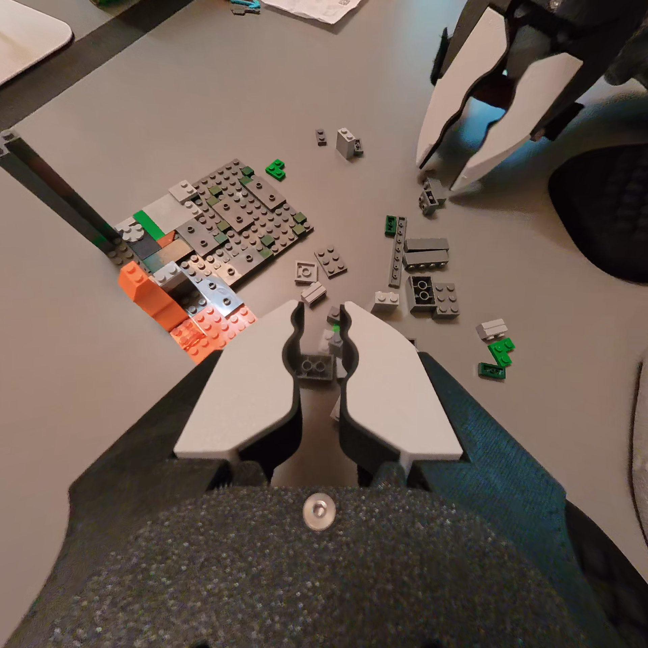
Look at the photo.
dist the spot at (554,97) to the spot at (430,311)? (Unit: centimeters) Answer in a sentence.
The direct distance between the spot at (554,97) and the spot at (430,311) works out to 15.8 cm.

What distance separates the spot at (573,470) from the camera? (Unit: centimeters) Answer in a sentence.
The estimated depth of the spot at (573,470) from the camera is 16.4 cm.

Pick the nearer of the spot at (363,100) and the spot at (430,311). Answer in a sentence.
Of the two, the spot at (363,100) and the spot at (430,311), the one nearest the camera is the spot at (430,311).

Between the spot at (615,323) and the spot at (307,21), which is further from where the shot was taken? Answer in a sentence.
From the camera's viewpoint, the farther of the spot at (307,21) and the spot at (615,323) is the spot at (307,21).

